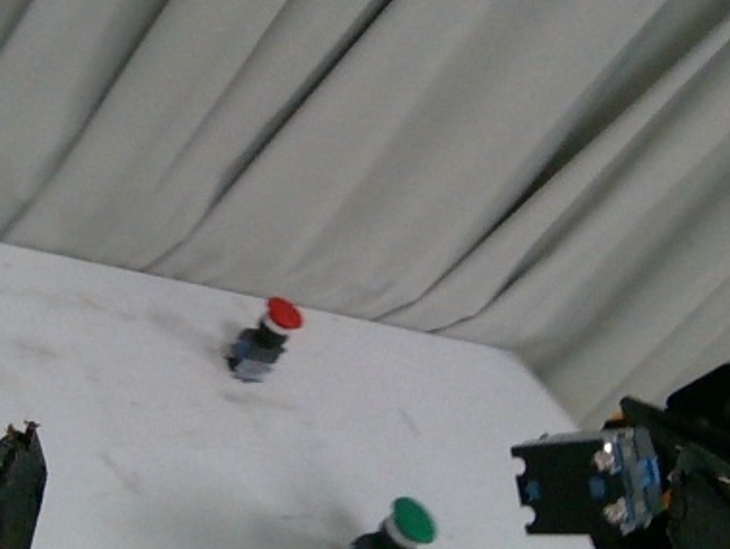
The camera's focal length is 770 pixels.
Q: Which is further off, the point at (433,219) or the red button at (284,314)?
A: the point at (433,219)
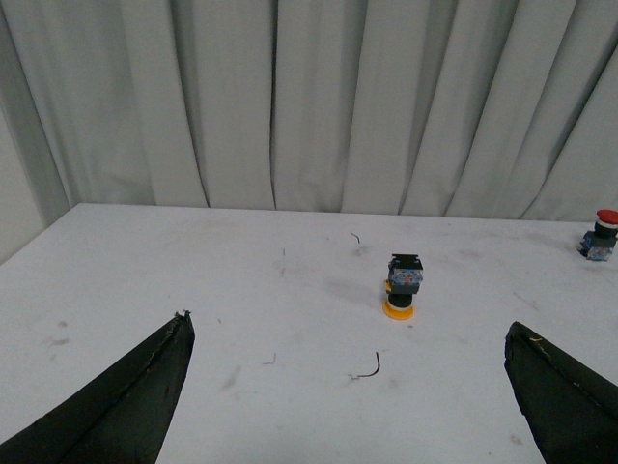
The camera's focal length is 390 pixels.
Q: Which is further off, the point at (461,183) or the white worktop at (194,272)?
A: the point at (461,183)
